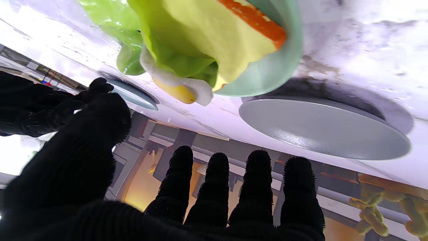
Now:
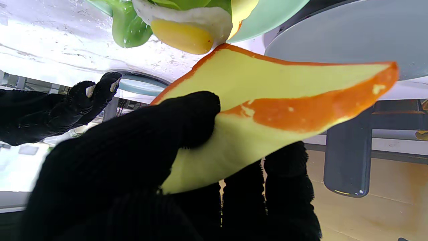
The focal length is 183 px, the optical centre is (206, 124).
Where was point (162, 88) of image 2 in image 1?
[147, 102]
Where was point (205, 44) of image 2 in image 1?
[188, 100]
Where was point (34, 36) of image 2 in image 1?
[39, 25]
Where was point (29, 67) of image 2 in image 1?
[19, 43]
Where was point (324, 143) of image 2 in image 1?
[279, 189]
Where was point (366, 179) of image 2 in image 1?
hidden
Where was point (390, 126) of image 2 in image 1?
[332, 188]
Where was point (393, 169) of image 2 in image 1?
[328, 226]
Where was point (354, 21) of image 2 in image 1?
[307, 108]
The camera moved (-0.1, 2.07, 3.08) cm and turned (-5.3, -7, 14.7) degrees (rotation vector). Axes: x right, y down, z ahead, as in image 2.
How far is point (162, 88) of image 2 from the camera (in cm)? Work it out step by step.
In image 1: (147, 102)
Lens distortion: small
Without the rotation = (147, 102) rotated by (5.3, 7, -14.7) degrees = (164, 98)
Shift in y = 98 − 88 = 10 px
Pixels from centre = 98 − 124 = -26 px
Depth = (focal length × move down − pixels from centre × move ahead) / shift = (183 × 2.07 − (-26) × 3.08) / 10 = (378.81 − (-80.08)) / 10 = 458.89 / 10 = 45.9 cm
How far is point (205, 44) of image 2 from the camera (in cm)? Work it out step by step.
In image 1: (188, 100)
Lens distortion: small
Without the rotation = (188, 100) rotated by (5.3, 7, -14.7) degrees = (202, 85)
Shift in y = 85 − 44 = 41 px
Pixels from centre = 85 − 124 = -39 px
Depth = (focal length × move down − pixels from centre × move ahead) / shift = (183 × 2.07 − (-39) × 3.08) / 41 = (378.81 − (-120.12)) / 41 = 498.93 / 41 = 12.2 cm
